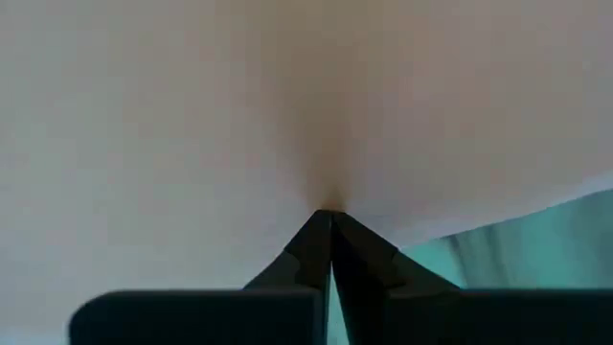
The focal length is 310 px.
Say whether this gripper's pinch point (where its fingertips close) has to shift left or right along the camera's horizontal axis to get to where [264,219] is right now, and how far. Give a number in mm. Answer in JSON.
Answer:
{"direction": "left", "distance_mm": 25}

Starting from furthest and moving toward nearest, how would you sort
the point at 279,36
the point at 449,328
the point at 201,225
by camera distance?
1. the point at 201,225
2. the point at 279,36
3. the point at 449,328

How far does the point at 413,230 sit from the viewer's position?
0.331ft

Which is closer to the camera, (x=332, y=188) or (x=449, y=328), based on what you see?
(x=449, y=328)

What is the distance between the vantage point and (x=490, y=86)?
8.6 centimetres

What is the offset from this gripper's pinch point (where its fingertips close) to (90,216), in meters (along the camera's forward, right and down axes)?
(0.002, -0.089, -0.003)

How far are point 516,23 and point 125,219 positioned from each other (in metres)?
0.136

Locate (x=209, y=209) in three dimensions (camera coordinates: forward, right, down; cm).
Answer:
(10.7, -3.3, 1.2)

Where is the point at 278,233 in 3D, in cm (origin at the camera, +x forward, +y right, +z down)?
(10.7, -1.0, 2.1)

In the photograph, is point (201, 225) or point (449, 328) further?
point (201, 225)

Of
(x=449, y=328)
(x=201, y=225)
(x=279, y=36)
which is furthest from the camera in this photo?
(x=201, y=225)

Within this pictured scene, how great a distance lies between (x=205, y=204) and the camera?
10.6 centimetres

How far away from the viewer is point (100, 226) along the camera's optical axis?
11.2cm

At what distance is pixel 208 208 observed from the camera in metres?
0.107

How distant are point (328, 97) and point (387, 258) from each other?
4.8 cm

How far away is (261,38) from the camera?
0.288 feet

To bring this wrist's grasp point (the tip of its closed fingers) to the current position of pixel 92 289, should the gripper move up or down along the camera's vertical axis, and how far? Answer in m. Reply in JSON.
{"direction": "down", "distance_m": 0.028}

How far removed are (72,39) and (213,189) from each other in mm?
61

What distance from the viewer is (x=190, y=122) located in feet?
0.320

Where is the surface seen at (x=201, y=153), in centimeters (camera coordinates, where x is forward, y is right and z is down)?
(10.0, -3.4, -0.6)

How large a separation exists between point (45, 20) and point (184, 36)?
4.2 cm

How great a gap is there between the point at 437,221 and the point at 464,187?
0.014 metres

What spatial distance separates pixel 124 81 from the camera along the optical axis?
0.095m

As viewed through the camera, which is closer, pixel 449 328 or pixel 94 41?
pixel 449 328

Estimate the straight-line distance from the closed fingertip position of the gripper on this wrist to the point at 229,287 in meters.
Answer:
0.047

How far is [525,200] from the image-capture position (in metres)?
0.094

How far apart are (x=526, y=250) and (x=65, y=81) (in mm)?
155
